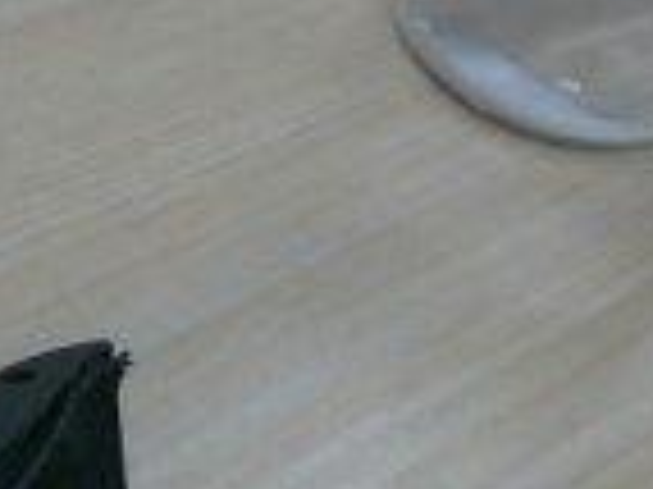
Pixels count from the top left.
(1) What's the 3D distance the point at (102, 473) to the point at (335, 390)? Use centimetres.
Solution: approx. 7.1 centimeters
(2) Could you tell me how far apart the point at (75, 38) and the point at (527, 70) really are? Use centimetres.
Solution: approx. 9.0 centimeters
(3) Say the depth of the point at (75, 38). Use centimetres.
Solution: approx. 20.6 centimeters
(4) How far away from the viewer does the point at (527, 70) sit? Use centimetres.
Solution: approx. 19.7 centimeters
